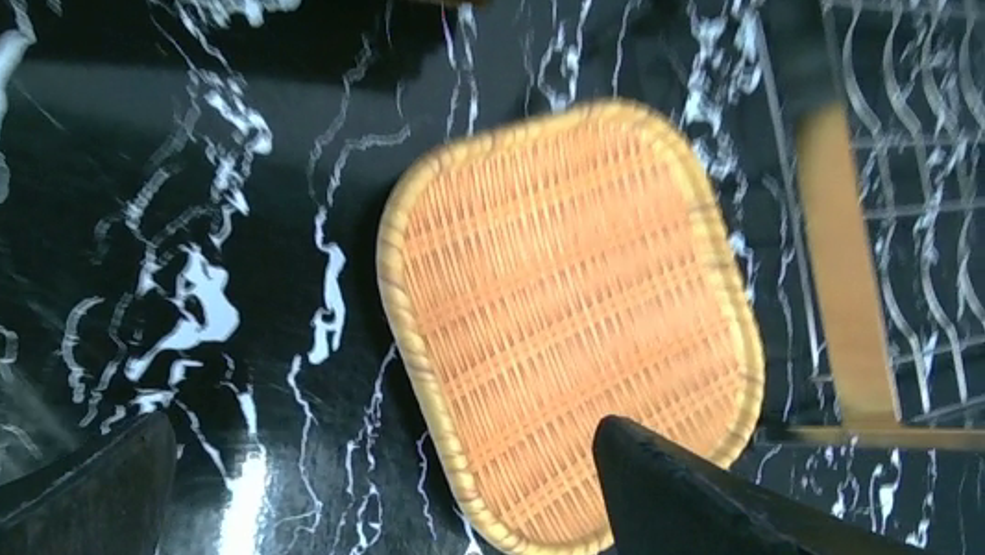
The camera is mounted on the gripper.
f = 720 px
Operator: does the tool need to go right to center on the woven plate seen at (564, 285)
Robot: yep
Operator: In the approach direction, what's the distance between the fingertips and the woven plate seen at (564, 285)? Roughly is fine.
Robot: Roughly 17 cm.
